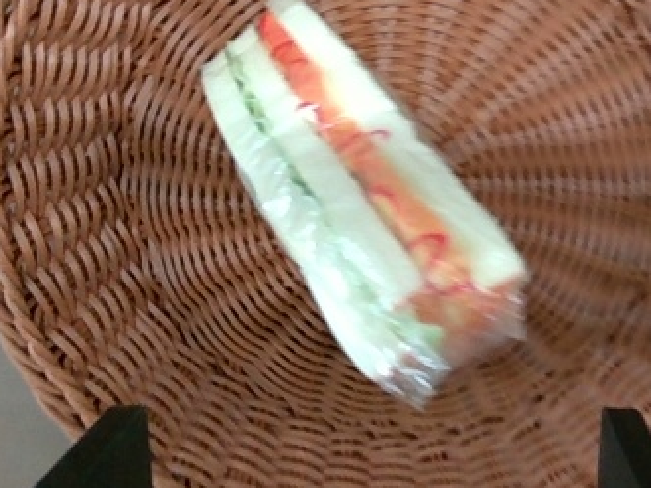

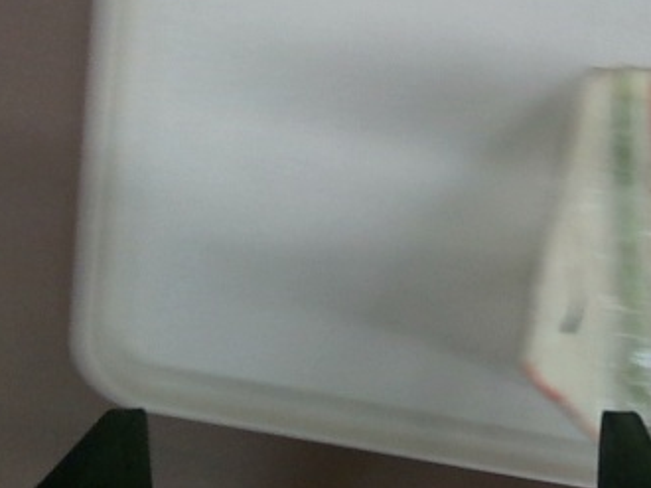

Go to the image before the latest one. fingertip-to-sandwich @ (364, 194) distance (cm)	6.9
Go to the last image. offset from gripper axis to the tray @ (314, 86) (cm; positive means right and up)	(-3.7, 6.3)
